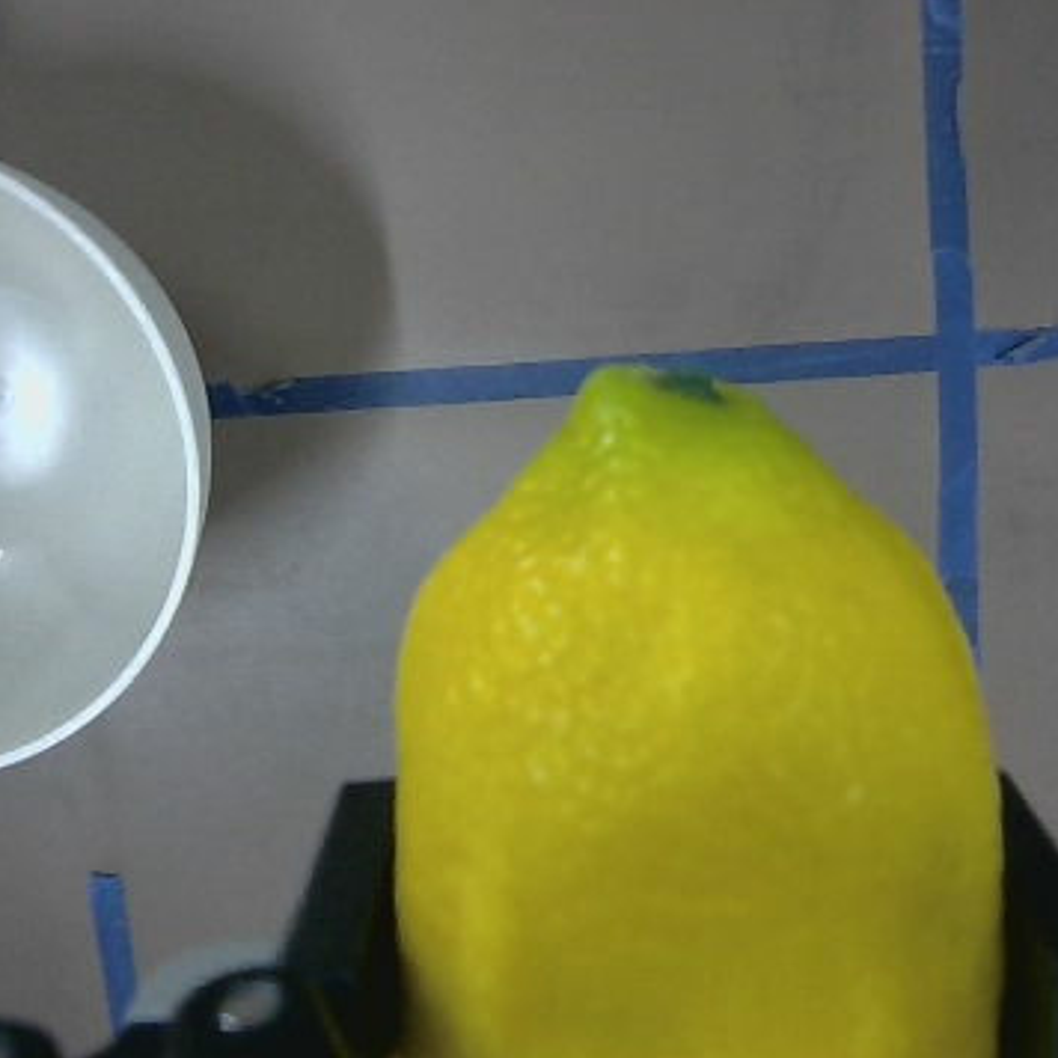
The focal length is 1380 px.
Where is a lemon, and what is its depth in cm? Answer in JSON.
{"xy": [696, 777], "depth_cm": 11.7}
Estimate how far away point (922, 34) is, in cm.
34.2
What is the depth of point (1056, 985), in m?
0.117
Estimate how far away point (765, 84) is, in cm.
34.6
